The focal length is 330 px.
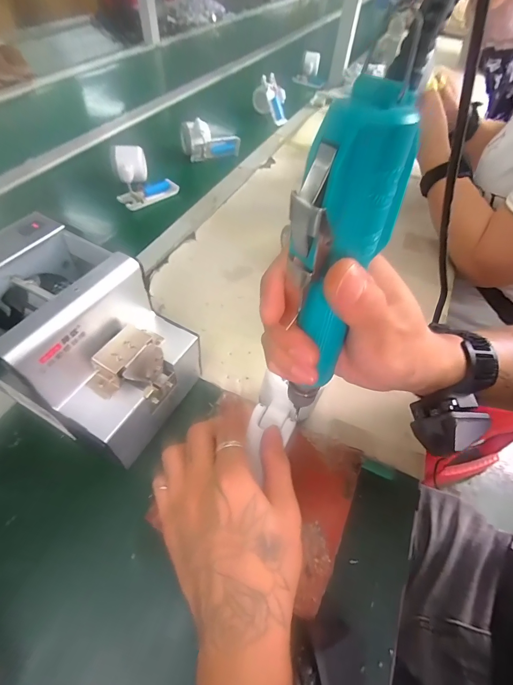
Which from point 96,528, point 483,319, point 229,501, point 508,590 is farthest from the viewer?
point 483,319

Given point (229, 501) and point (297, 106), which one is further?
point (297, 106)

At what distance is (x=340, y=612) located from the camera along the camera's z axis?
26.3cm

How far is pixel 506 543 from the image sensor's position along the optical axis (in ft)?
1.33

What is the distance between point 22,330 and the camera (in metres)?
0.23

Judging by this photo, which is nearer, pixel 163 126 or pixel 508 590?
pixel 508 590

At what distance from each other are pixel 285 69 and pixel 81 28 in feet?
2.90

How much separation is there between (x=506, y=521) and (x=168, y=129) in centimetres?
165.6

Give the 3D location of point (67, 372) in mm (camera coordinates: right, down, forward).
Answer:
(-157, 25, 275)

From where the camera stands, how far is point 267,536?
203mm

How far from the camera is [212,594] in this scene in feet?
0.64

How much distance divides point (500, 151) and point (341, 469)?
0.52 meters

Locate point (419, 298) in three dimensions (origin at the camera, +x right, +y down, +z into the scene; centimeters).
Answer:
(25.6, -6.8, 51.7)

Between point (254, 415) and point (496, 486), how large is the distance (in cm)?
114.2

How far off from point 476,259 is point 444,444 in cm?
35.0

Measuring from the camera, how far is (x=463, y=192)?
0.48m

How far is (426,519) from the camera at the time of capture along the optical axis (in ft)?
1.45

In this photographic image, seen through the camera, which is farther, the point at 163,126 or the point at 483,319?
the point at 163,126

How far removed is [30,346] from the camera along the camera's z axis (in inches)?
8.80

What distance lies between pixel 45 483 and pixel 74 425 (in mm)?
96

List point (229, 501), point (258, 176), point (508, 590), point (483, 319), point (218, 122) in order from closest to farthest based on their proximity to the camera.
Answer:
point (229, 501)
point (508, 590)
point (483, 319)
point (258, 176)
point (218, 122)

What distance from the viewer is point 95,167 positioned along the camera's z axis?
1044mm

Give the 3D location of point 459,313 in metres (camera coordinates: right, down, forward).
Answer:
(0.359, -0.051, 0.582)
